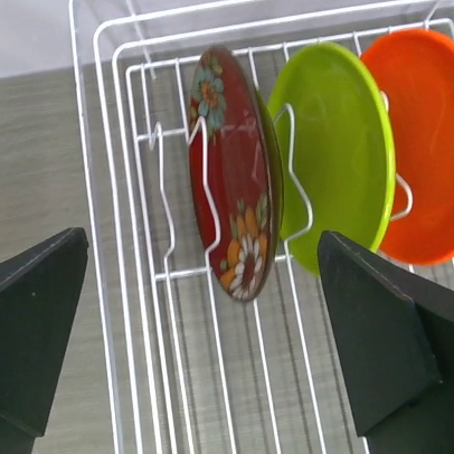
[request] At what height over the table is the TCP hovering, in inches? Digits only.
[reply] 8.2
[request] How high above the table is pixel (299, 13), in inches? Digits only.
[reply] 1.5
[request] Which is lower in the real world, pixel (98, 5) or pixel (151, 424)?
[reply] pixel (151, 424)
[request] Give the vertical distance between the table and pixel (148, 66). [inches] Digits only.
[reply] 0.7
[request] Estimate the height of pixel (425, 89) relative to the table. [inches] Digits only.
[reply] 4.5
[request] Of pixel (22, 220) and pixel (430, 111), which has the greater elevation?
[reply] pixel (430, 111)
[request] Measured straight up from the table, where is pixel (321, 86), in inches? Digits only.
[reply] 3.8
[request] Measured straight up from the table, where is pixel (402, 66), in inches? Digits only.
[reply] 4.0
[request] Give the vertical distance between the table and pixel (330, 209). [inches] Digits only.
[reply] 3.2
